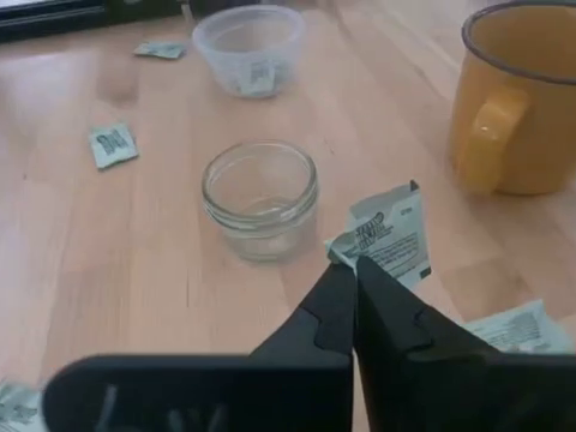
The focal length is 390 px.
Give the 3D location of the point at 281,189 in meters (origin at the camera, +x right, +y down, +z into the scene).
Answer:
(-0.004, -0.019, 0.274)

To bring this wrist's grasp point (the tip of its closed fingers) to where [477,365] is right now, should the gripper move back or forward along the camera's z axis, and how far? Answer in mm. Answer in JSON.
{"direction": "back", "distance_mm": 69}

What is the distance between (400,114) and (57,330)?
299 mm

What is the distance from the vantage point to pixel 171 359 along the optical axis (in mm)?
37

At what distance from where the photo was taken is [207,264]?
25.1cm

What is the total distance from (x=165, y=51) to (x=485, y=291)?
0.421 meters

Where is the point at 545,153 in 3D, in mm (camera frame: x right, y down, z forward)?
(155, -38, 223)

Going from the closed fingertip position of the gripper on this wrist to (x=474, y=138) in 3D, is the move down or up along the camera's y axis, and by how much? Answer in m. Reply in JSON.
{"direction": "up", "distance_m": 0.063}

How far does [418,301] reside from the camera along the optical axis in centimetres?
7.6

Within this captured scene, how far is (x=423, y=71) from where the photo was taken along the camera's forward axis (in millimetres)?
385

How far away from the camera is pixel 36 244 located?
0.280 m

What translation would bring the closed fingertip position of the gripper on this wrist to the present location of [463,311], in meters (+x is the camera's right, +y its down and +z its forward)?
(0.080, 0.035, 0.103)

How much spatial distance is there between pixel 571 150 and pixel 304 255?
0.175 metres

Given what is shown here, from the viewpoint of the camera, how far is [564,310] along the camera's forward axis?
0.205 m

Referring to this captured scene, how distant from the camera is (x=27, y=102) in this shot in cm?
41.2

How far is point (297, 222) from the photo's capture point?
0.735 ft

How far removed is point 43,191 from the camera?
31.7 cm

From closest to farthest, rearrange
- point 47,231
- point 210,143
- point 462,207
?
point 462,207 < point 47,231 < point 210,143

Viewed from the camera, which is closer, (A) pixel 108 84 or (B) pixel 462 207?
(B) pixel 462 207

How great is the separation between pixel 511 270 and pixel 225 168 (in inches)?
7.25

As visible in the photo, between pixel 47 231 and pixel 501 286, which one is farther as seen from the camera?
pixel 47 231

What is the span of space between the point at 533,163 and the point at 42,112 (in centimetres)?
43.2

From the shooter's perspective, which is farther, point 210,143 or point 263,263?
point 210,143

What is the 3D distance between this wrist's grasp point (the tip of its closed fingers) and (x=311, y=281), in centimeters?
12.9

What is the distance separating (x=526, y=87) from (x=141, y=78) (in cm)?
36.9

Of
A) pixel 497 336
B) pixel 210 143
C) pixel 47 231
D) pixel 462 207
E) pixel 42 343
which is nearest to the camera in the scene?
pixel 497 336

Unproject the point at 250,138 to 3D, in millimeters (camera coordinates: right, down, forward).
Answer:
(-32, -66, 337)
